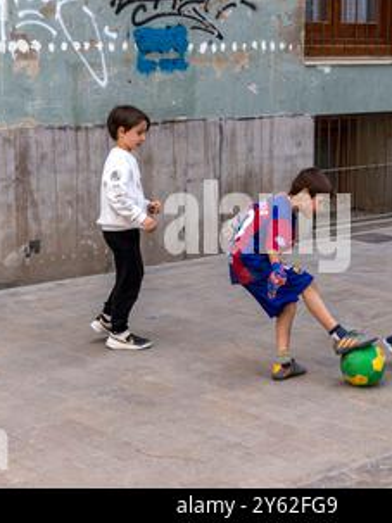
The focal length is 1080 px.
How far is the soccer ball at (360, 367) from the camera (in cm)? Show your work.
Endpoints: (339, 364), (386, 364)
Physical span ≈ 27.0 cm
Span in the image = 386 - 339 = 47 px
Distance = focal length × physical span / span in the image = 1080 × 27.0 / 47 = 620.4 cm
